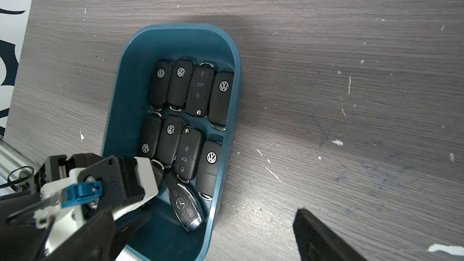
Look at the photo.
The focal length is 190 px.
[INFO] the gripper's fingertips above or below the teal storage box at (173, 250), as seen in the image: Above
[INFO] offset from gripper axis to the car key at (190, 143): Left 2.7 cm; down 5.8 cm
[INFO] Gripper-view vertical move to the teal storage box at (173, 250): Down
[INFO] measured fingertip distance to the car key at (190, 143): 15.3 cm
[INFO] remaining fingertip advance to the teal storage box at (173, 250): 5.8 cm
